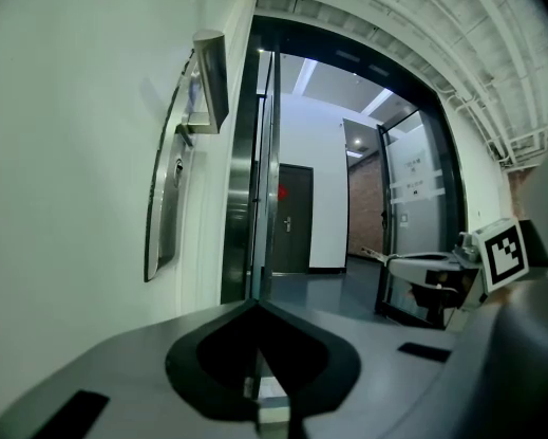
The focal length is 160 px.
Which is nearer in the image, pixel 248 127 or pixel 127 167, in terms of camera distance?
pixel 127 167

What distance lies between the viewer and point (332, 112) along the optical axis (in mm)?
3897

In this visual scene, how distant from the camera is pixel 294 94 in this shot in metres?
3.746

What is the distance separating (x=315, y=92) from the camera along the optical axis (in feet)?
11.899

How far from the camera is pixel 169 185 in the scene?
0.158 m

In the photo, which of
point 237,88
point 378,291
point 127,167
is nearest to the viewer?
point 127,167

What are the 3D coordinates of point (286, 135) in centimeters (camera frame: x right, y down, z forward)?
(33.1, -198.1, 355.0)

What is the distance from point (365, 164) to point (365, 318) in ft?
13.358

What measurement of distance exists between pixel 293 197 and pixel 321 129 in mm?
2026

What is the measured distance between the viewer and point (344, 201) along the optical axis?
12.237 ft

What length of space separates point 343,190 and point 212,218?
3978mm

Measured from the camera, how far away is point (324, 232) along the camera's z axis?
3558mm

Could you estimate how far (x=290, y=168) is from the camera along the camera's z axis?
3.510 m

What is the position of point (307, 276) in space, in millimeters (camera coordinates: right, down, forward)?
(716, 1185, 3224)

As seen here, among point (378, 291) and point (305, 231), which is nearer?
point (378, 291)

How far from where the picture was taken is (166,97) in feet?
0.430

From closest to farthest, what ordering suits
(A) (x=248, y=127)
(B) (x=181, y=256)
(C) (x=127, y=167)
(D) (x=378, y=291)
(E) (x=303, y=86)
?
(C) (x=127, y=167), (B) (x=181, y=256), (A) (x=248, y=127), (D) (x=378, y=291), (E) (x=303, y=86)

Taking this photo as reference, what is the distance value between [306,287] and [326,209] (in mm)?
1814

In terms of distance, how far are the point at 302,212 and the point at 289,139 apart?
1.755 metres

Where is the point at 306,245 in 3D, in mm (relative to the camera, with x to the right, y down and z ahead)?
(716, 574, 3450)

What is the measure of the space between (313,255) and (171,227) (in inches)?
138.69

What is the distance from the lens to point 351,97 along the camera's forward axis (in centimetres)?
359.2

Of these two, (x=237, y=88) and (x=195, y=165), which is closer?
(x=195, y=165)
